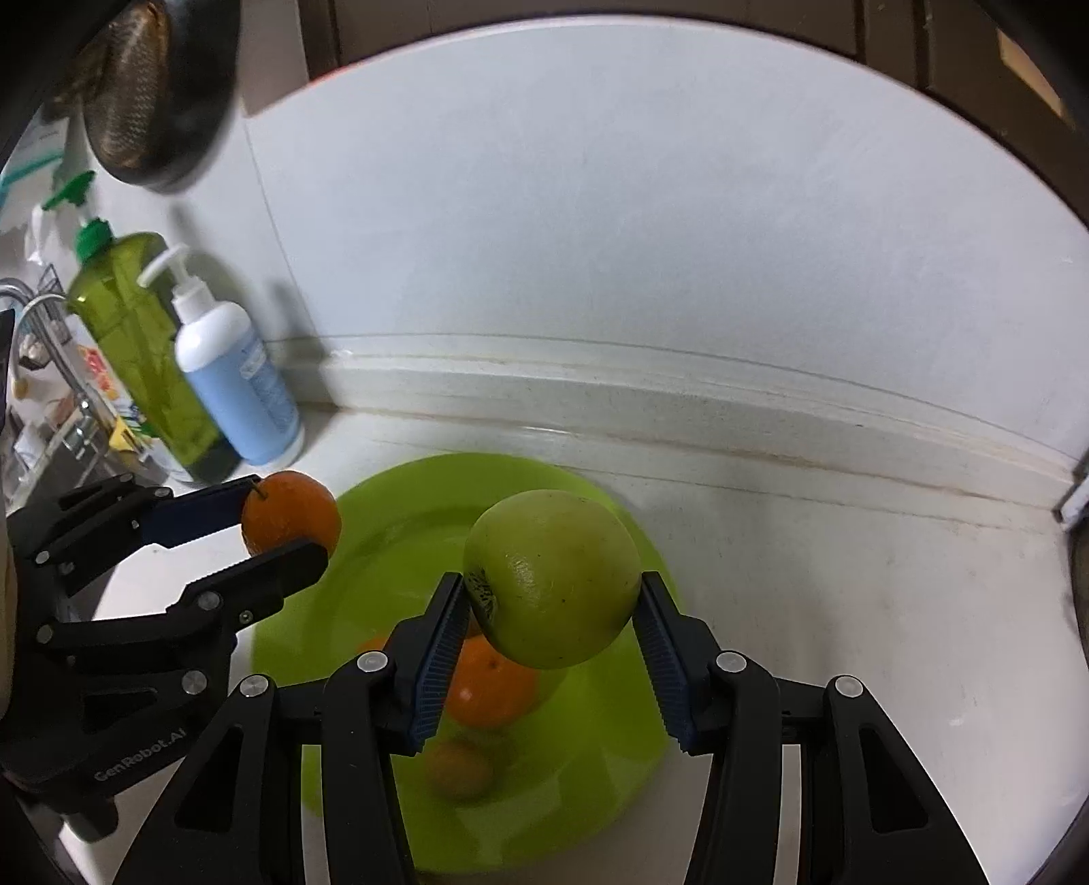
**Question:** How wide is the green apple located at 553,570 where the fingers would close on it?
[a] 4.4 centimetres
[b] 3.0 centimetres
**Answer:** a

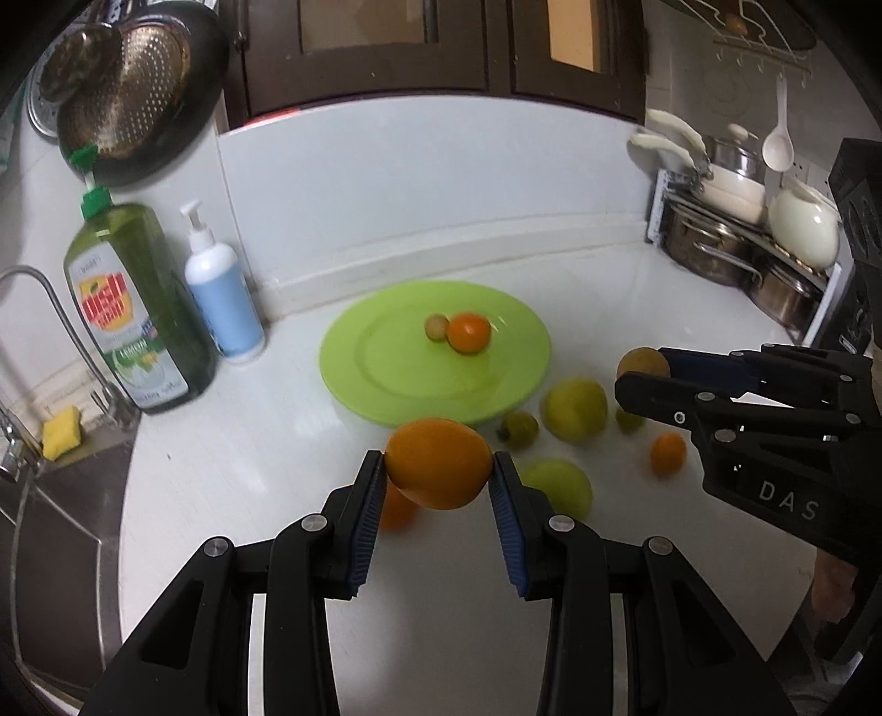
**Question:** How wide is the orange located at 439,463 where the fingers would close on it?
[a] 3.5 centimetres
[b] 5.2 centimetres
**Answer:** a

